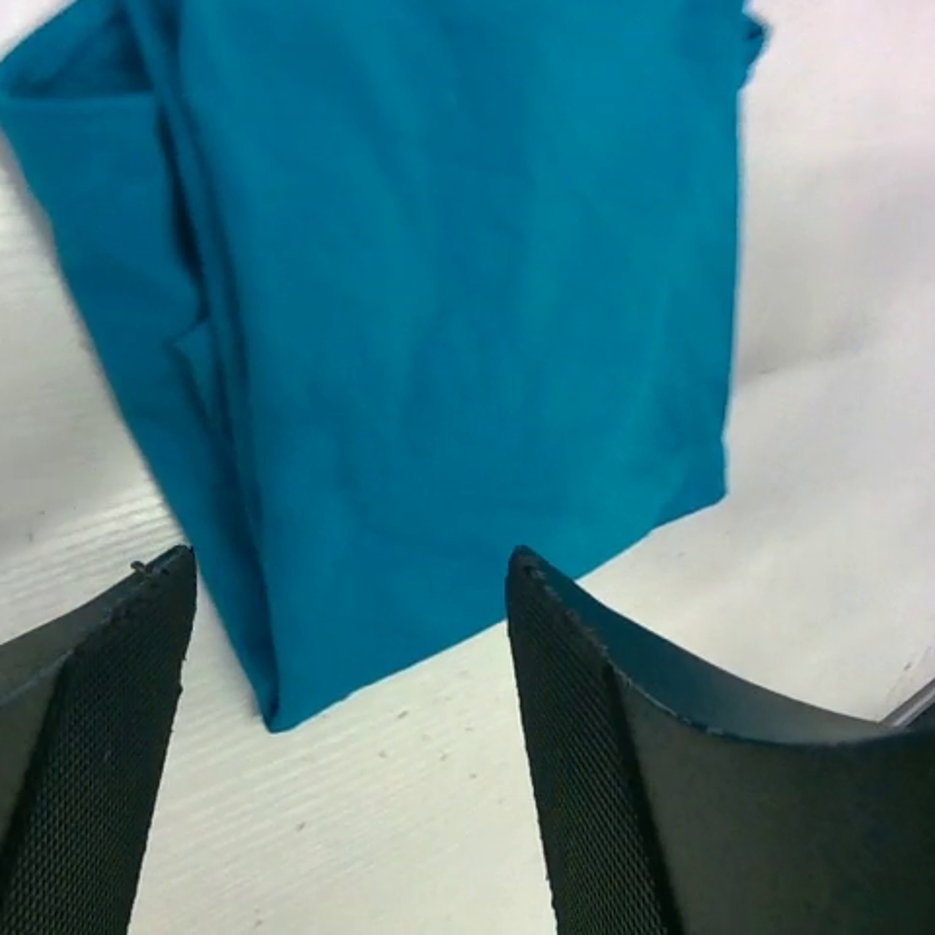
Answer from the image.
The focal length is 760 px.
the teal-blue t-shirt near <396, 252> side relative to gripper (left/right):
right
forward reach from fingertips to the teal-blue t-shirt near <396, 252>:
10.6 centimeters
